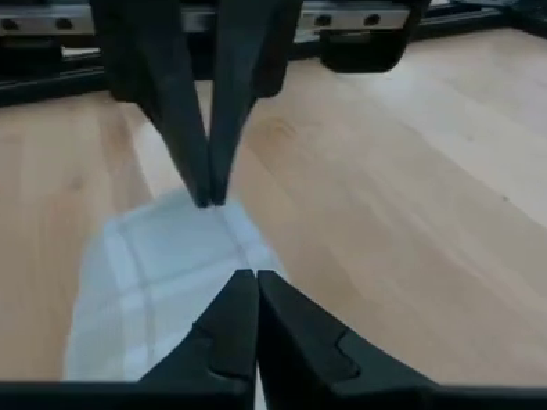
In the actual world, the surface at x=241, y=334 is how far from the surface at x=492, y=212? Give it in cm. Use a full sentence.
=> distance from the surface at x=241, y=334 to the surface at x=492, y=212 is roughly 29.3cm
If I'm looking through this camera, how far away is the surface at x=226, y=129? Give it in cm. Use a full sentence.
=> The distance between the camera and the surface at x=226, y=129 comes out to 13.5cm.
Measured from the camera, is the surface at x=431, y=162 farther than the surface at x=220, y=32? (Y/N)
=> Y
